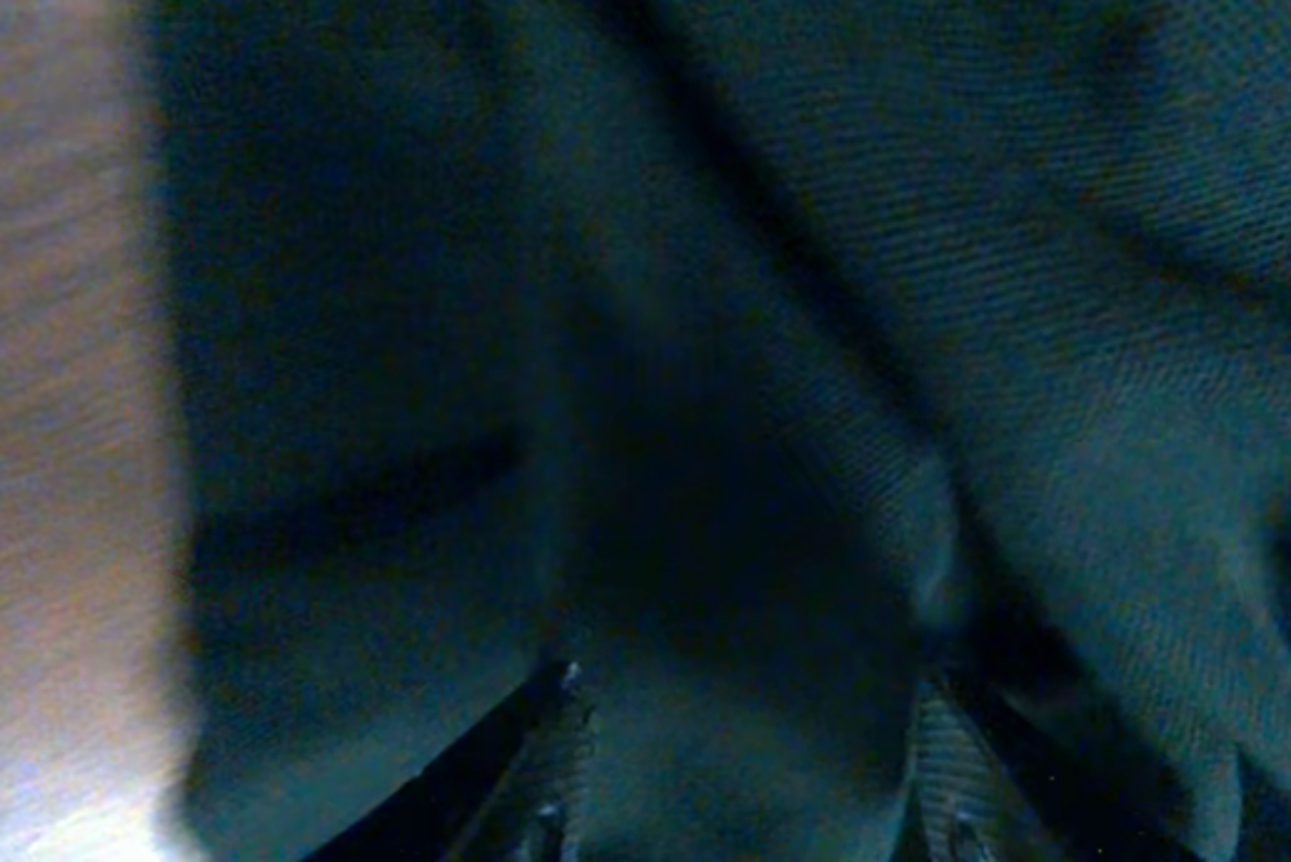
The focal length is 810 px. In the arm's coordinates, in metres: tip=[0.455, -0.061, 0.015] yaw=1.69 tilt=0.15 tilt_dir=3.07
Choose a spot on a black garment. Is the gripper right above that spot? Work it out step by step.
Black garment: at (812, 321)
Spot straight below the gripper: (748, 627)
Gap right in the picture ≈ 0.008 m
Gap up in the picture ≈ 0.042 m
Picture right, in the arm's axes = (cos(yaw), sin(yaw)) = (cos(1.69), sin(1.69)) = (-0.119, 0.993)
Picture up, in the arm's axes = (-sin(yaw), cos(yaw)) = (-0.993, -0.119)
Move = gap right * picture right + gap up * picture up = 0.008 * (-0.119, 0.993) + 0.042 * (-0.993, -0.119) = (-0.043, 0.003) m
Target = tip + move = (0.455, -0.061) + (-0.043, 0.003) = (0.412, -0.058) m
Distance to move = sqrt((-0.043)^2 + 0.003^2) = 0.043 m
Lined up (within 0.02 m)? 0.043 >= 0.02, so no
